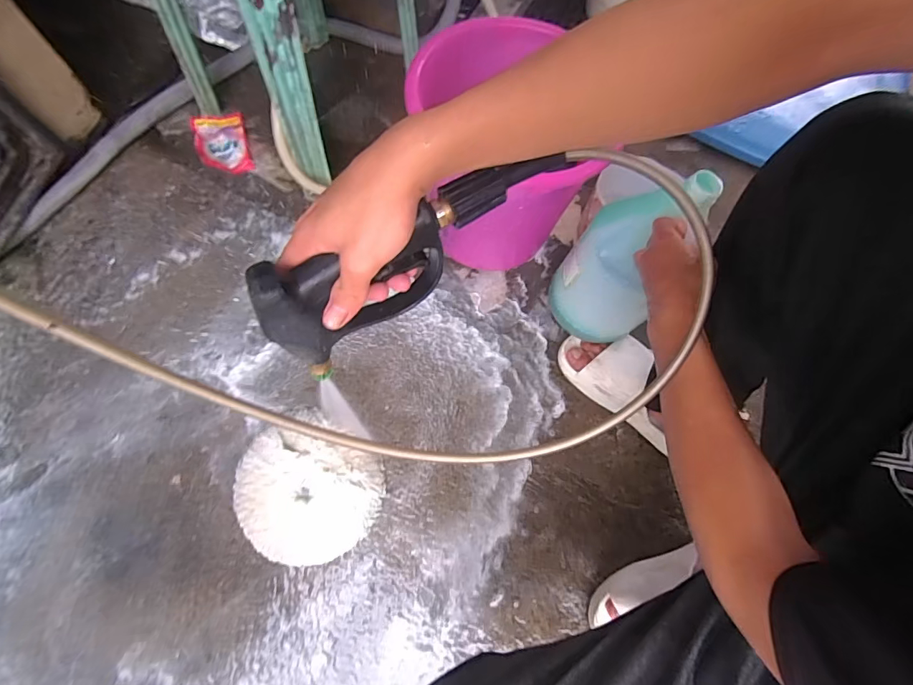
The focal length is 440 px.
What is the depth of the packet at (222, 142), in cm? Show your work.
Edges: (216, 115), (230, 172)
True span ≈ 11.1 cm
Span in pixels = √((230 - 216)² + (172 - 115)²) = 59 px
Distance = focal length × true span / span in pixels = 440 × 11.1 / 59 = 82.8 cm
